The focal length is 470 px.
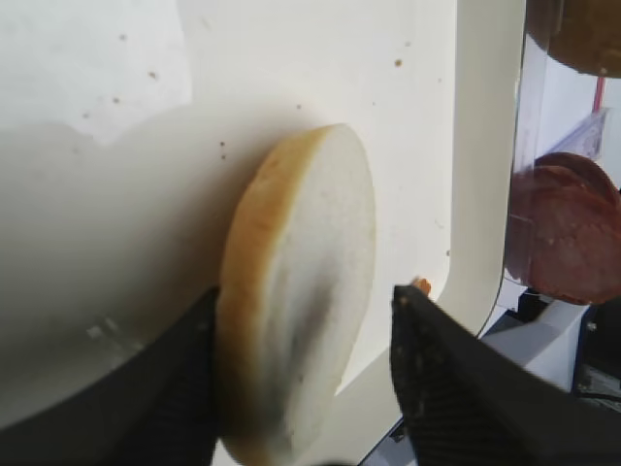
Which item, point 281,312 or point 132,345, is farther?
point 132,345

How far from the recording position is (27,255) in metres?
0.104

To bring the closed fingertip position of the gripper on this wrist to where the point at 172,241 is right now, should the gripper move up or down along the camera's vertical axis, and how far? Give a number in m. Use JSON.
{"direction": "up", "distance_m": 0.020}

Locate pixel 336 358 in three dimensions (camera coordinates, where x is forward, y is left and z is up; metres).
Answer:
(0.145, -0.008, -0.045)

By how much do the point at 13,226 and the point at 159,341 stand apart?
0.137 ft

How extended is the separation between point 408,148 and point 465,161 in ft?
0.130

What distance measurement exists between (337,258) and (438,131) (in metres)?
0.096

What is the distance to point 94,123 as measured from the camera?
105 millimetres

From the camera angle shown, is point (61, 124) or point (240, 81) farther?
point (240, 81)

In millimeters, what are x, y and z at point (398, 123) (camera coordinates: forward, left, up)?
(180, -33, 33)

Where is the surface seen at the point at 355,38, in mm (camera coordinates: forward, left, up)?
(152, -14, 55)

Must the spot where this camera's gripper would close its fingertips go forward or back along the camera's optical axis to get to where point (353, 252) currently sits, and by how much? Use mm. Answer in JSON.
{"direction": "forward", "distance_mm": 23}

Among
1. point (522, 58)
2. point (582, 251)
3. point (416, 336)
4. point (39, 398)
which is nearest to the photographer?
point (416, 336)

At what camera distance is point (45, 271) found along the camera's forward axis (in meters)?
0.107

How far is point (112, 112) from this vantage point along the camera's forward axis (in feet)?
0.351

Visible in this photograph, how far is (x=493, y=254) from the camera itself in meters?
0.234

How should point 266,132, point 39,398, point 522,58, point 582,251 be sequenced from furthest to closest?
point 582,251, point 522,58, point 266,132, point 39,398

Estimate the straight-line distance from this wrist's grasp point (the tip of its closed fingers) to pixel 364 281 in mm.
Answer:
41

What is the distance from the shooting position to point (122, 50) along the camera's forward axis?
0.343 feet

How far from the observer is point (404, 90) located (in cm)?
17.7

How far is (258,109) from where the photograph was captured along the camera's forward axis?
5.26 inches

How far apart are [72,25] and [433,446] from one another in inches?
4.19

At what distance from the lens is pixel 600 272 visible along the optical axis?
0.216 meters

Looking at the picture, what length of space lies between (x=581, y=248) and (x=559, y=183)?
0.031 metres

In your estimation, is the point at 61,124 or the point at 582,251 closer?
the point at 61,124

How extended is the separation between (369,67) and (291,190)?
73 millimetres

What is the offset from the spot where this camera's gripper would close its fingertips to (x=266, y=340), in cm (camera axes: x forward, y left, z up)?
(-2.0, 1.1, 0.0)
